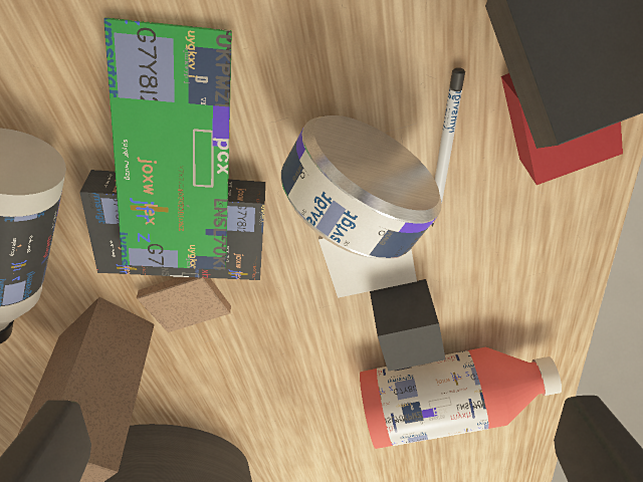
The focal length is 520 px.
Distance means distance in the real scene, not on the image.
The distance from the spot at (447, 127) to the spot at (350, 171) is 88 mm.
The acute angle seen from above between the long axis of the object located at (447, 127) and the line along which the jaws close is 90 degrees.
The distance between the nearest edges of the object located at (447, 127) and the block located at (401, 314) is 55 mm.
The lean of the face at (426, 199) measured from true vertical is 0 degrees.
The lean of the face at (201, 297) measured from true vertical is 90 degrees.
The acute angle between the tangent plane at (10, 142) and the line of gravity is 0 degrees.
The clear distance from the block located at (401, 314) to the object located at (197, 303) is 108 mm.
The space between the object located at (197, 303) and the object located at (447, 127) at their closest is 163 mm.
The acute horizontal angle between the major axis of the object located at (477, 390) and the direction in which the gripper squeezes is 14 degrees.
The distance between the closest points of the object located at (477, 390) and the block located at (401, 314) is 34 mm.
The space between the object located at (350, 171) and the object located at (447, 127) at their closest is 20 mm.
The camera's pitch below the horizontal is 49 degrees.
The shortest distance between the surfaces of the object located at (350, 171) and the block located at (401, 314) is 90 mm.
